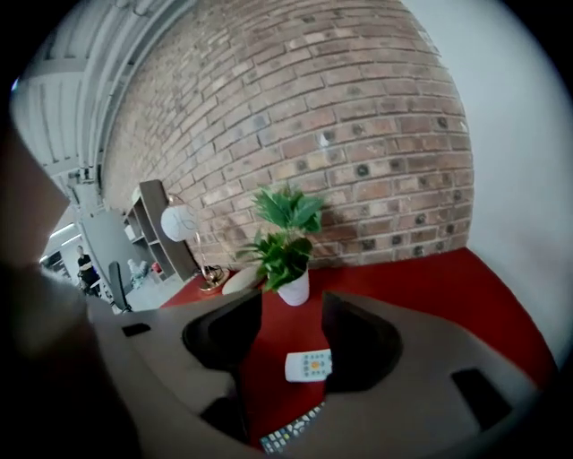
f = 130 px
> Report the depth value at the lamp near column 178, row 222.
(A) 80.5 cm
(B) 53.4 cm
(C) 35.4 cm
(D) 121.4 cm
(C)
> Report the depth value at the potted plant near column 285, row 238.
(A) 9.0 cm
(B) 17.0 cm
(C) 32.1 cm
(C)
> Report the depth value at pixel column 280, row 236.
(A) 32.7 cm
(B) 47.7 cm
(A)
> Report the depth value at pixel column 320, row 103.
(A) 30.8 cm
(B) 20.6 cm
(A)
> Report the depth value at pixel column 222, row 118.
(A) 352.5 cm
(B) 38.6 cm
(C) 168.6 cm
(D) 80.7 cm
(B)
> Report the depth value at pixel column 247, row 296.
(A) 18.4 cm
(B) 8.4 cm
(B)
